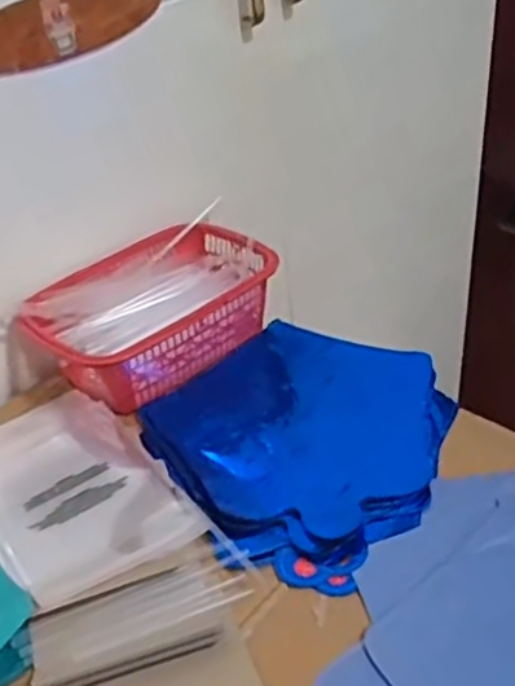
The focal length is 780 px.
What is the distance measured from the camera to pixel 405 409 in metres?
0.633

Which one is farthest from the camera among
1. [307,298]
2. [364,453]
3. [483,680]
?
[307,298]

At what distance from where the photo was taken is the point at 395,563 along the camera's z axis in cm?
52.3

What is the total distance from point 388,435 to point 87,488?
23.6cm

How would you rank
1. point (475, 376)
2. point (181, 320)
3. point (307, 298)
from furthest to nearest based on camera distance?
point (475, 376)
point (307, 298)
point (181, 320)

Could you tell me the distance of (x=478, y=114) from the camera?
4.028 ft

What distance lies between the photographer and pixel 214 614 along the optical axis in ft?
1.646

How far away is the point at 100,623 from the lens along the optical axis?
1.659 ft

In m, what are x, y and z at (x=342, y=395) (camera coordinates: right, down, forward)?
(0.073, 0.045, 0.660)

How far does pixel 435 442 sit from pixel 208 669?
255mm

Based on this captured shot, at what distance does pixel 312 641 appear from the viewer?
1.590ft

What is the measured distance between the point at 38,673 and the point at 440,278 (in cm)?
110.5

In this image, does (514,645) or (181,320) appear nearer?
(514,645)

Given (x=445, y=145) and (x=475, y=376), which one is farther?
(x=475, y=376)

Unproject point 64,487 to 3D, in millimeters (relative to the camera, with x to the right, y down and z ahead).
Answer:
(-146, 111, 608)

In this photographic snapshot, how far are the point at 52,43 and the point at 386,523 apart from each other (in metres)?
0.449

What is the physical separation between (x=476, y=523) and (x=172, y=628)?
8.83 inches

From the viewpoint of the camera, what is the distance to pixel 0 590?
533 mm

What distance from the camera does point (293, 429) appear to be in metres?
0.633

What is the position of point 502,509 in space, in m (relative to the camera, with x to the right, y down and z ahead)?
(0.180, 0.122, 0.553)

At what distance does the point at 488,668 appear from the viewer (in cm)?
46.6

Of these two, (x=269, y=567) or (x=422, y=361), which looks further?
(x=422, y=361)

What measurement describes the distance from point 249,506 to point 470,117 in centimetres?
88.6
